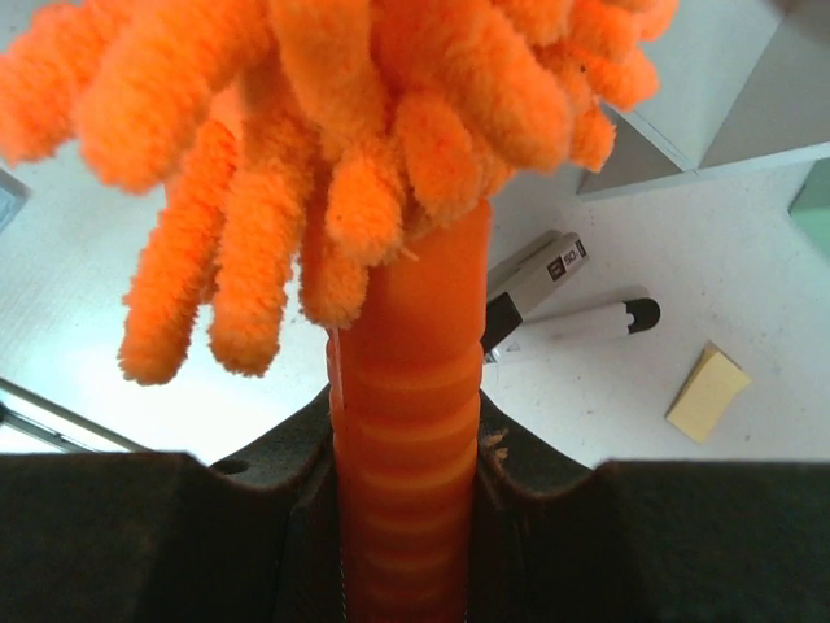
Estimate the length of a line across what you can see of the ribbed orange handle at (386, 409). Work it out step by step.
Actual size: about 2.4 cm
Endpoints: (332, 407), (477, 415)
Apparent size = sqrt((477 - 332)^2 + (415 - 407)^2) = 145 px
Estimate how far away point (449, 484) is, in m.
0.083
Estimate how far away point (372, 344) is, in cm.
7.5
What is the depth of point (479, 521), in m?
0.082
